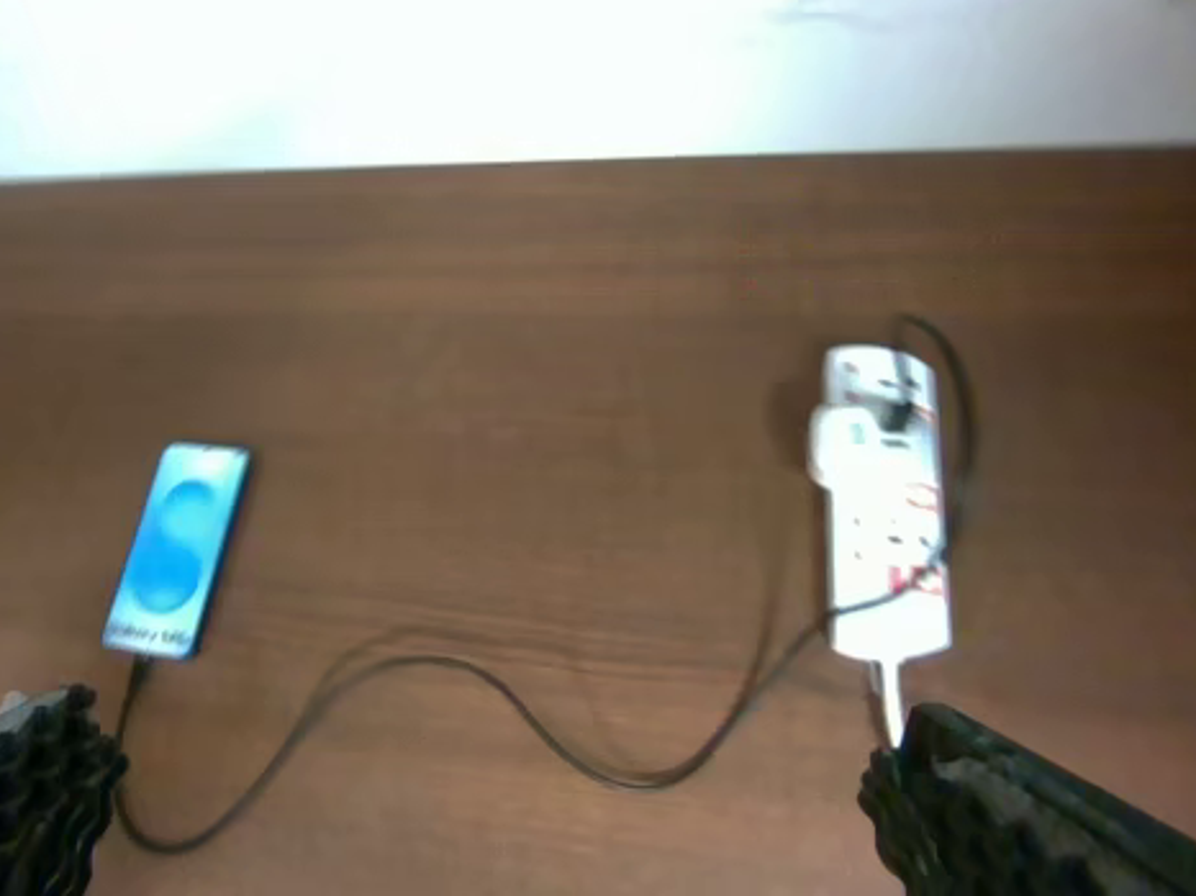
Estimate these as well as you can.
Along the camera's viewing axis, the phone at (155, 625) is 23.3 in out.
